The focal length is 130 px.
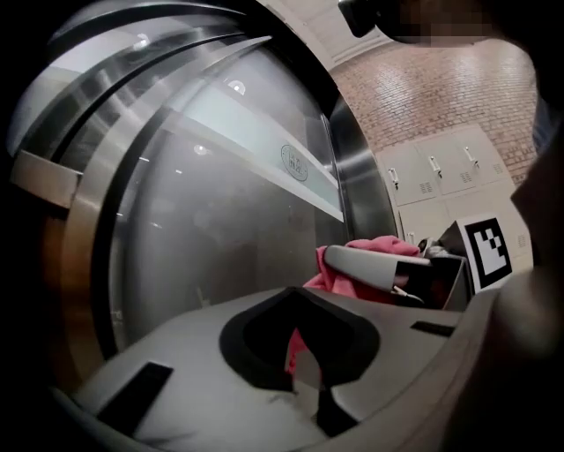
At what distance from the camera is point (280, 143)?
356 mm

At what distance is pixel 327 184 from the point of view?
0.548 meters

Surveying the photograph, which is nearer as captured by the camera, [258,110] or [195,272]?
[195,272]

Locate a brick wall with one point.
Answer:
[414,89]

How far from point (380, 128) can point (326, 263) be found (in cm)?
174.9

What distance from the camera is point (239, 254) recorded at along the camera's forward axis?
0.213 metres

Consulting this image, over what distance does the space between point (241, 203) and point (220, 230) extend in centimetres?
6.5

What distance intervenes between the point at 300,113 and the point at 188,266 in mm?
723

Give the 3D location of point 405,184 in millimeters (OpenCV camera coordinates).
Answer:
(708, -242, 609)

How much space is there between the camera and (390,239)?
0.130 m

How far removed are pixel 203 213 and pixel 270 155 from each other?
0.737ft

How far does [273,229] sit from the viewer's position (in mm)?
280

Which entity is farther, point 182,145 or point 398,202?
point 398,202

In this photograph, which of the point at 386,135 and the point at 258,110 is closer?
the point at 258,110

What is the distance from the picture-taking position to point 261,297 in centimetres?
8.9

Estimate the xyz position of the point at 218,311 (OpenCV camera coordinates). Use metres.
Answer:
(-0.040, 0.052, 0.067)

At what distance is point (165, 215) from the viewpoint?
5.57 inches

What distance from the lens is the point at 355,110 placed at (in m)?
1.324
